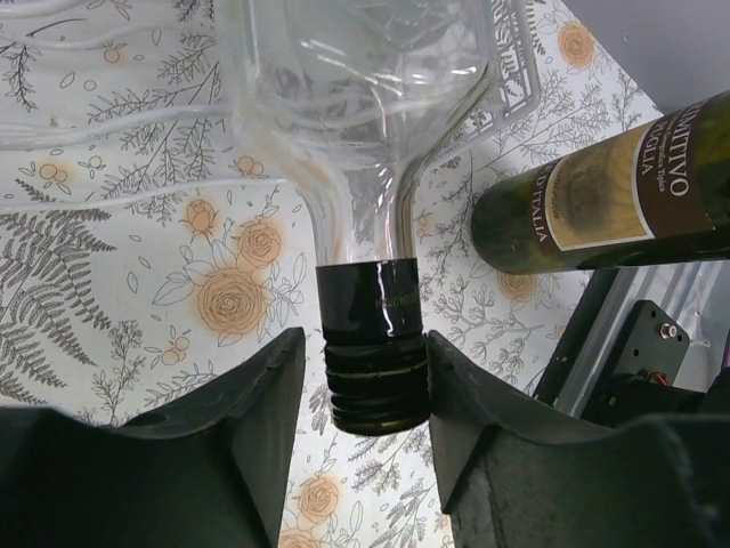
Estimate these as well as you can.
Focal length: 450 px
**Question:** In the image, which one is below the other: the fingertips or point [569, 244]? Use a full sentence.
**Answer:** The fingertips appear below point [569, 244] in the image.

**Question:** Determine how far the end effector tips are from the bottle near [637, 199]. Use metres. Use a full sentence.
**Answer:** From the fingertips, the distance to the bottle near [637, 199] comes to 0.150 metres.

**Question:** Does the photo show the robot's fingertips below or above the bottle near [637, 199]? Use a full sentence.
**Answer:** In the photo, the robot's fingertips are below the bottle near [637, 199].

